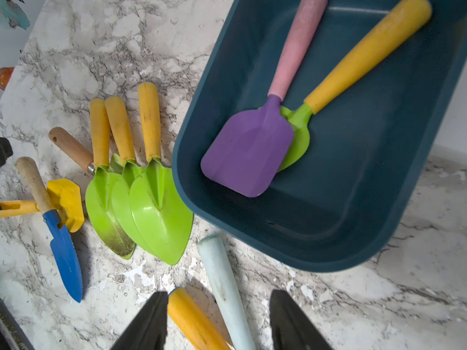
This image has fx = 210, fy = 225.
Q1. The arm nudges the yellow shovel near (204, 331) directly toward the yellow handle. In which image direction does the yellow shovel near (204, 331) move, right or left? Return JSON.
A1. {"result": "right"}

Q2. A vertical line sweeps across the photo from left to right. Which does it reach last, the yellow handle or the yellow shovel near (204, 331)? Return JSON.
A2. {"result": "the yellow handle"}

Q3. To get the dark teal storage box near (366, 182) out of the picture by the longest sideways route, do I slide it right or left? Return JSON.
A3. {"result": "left"}

